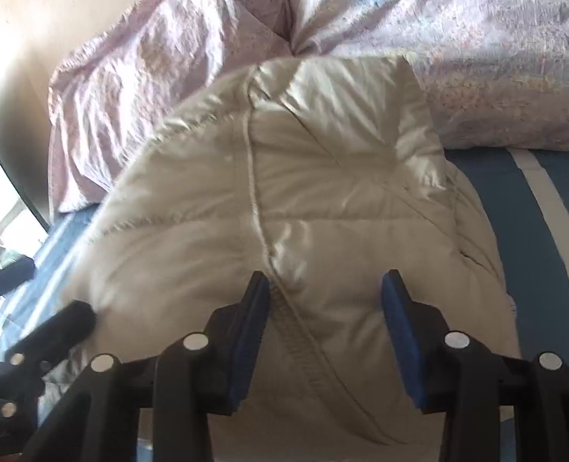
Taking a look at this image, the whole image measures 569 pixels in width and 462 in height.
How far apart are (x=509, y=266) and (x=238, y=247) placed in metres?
0.20

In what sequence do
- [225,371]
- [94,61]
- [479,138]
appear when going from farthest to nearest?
[94,61]
[479,138]
[225,371]

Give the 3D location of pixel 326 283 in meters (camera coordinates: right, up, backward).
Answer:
(0.016, -0.021, -0.128)

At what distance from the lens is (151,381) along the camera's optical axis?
0.07 metres

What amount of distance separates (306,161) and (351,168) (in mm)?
25

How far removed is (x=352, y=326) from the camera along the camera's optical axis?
0.392 feet

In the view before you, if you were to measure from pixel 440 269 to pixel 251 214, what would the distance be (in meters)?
0.09

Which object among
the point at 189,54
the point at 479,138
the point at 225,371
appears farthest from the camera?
the point at 189,54

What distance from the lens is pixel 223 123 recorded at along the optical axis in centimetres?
20.2

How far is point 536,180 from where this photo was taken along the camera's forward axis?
0.24 metres

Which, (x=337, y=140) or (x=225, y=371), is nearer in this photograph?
(x=225, y=371)

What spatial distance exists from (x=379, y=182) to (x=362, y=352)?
0.09 meters

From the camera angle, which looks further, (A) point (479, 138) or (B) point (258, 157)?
(A) point (479, 138)

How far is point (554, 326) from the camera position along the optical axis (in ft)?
0.51

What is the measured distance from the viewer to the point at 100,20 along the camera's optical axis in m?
0.49

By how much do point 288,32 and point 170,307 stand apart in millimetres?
375

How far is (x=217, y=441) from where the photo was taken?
0.11 m

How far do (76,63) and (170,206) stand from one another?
0.54 m

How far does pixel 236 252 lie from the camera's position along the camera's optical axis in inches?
5.68

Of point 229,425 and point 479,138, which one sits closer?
point 229,425

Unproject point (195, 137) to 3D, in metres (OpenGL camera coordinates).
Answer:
(-0.059, 0.060, -0.201)

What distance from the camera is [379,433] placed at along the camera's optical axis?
10.5cm

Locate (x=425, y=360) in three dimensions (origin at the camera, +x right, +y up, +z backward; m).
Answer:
(0.035, -0.034, -0.072)
